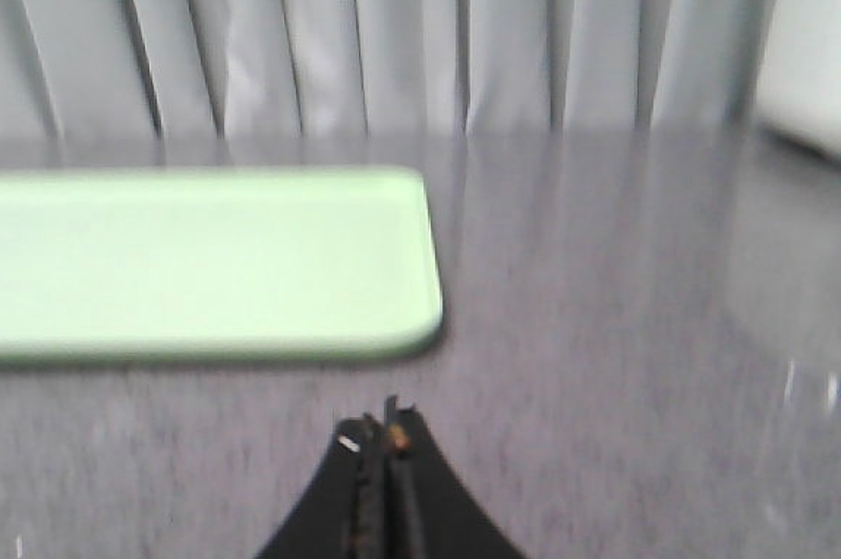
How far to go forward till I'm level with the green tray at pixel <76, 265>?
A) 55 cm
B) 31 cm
B)
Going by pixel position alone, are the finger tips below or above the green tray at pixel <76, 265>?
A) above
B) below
B)
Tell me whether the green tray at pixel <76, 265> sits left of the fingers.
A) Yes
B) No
A)
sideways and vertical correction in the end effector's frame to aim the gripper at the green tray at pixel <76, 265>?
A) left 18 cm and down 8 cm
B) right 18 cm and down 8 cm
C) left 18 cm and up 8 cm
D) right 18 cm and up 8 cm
A)
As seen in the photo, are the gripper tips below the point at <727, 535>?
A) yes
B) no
B)
